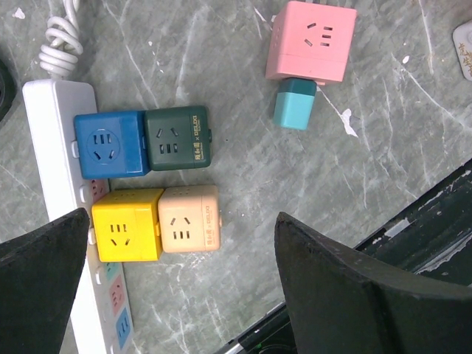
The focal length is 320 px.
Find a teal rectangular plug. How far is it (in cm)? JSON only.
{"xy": [298, 88], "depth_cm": 28.6}
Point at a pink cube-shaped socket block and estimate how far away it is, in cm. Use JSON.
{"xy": [313, 26], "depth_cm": 26.5}
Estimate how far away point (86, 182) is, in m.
0.302
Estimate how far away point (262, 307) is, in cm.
39.0
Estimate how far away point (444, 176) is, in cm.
35.1
